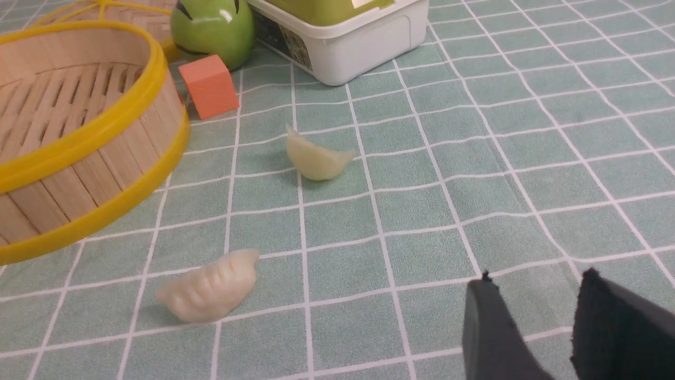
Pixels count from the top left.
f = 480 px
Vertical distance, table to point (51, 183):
4.6 cm
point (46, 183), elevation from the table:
4.8 cm
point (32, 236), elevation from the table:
1.7 cm
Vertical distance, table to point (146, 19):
2.9 cm
